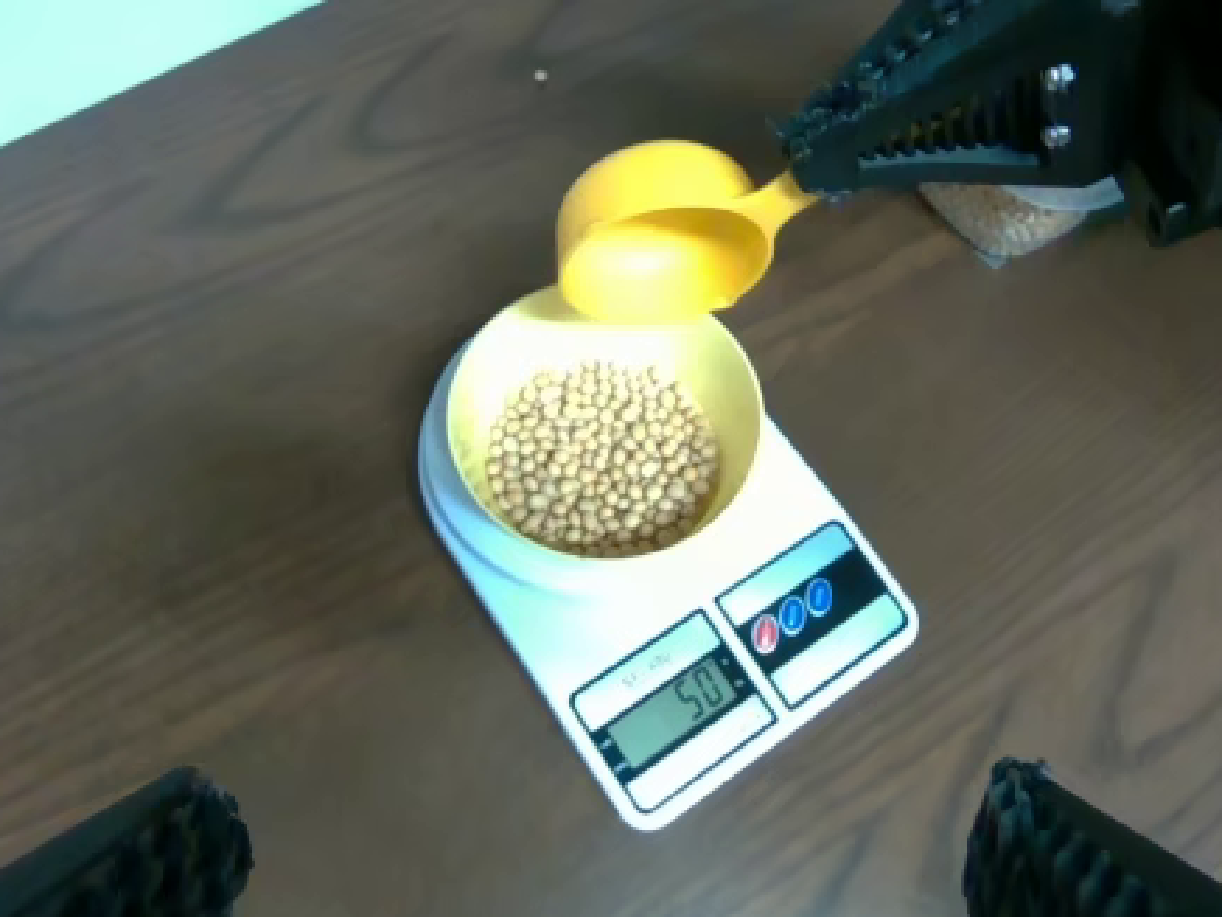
Prompt: I'm about to grab the bright yellow scoop. How wide is it?
A. 9 centimetres
B. 6 centimetres
Response: B.

Prompt: I'd like to know the distance between the white scale at (x=693, y=668) and the pale yellow bowl at (x=536, y=337).
A. 8 centimetres
B. 15 centimetres
C. 5 centimetres
D. 3 centimetres
Response: B.

Prompt: Identify the one closer to the camera: the pale yellow bowl at (x=536, y=337) or the bright yellow scoop.
A. the bright yellow scoop
B. the pale yellow bowl
Response: A.

